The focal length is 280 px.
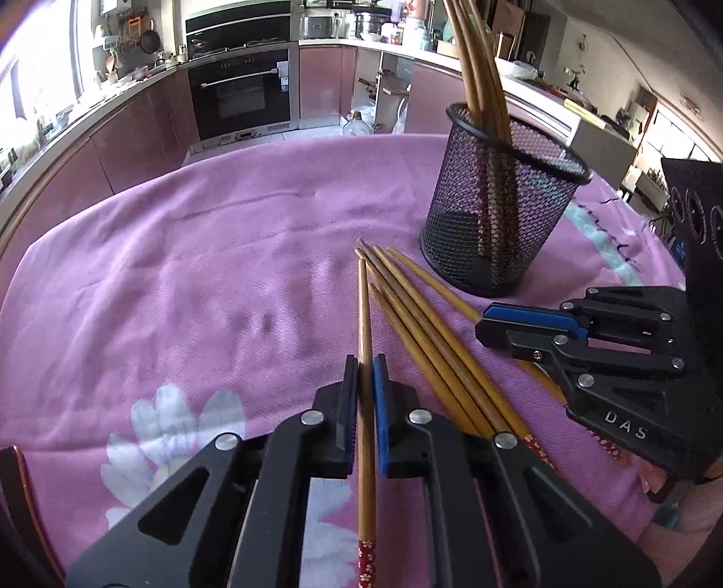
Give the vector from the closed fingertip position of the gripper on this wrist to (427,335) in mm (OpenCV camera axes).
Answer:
(34, -12, 12)

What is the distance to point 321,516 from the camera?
0.09 meters

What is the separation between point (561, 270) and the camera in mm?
189

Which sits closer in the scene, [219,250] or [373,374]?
[373,374]

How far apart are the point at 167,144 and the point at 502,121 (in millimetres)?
1811

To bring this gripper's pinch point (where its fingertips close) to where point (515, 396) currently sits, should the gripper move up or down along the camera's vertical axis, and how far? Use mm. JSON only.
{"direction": "down", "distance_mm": 22}

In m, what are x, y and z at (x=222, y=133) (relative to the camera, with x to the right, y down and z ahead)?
(-1.124, -1.263, 1.739)

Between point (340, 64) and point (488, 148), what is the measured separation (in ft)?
7.50

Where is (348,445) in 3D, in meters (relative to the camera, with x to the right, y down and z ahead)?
(-0.004, 0.045, 0.073)

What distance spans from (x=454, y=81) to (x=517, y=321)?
1.05 meters

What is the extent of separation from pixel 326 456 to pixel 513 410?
0.10 metres

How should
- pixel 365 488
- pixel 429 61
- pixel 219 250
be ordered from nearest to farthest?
pixel 365 488
pixel 219 250
pixel 429 61

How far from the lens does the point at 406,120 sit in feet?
3.88

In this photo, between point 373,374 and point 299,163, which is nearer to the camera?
point 373,374

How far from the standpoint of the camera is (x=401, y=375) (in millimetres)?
132

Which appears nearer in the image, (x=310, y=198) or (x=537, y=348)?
(x=537, y=348)

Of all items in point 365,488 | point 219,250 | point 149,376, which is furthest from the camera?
point 219,250

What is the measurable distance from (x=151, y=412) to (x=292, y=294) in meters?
0.11

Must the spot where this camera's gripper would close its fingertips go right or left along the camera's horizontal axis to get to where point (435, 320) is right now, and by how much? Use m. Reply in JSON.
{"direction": "right", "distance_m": 0.039}

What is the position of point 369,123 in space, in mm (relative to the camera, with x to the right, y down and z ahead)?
(39, -1073, 1543)

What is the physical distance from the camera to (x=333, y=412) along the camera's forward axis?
85mm

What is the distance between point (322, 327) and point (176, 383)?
86mm

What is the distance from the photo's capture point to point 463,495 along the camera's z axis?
0.05m

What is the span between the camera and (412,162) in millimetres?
252

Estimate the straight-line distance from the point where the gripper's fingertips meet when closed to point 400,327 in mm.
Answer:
30

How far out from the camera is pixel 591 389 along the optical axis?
70 mm

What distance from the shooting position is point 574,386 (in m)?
0.07
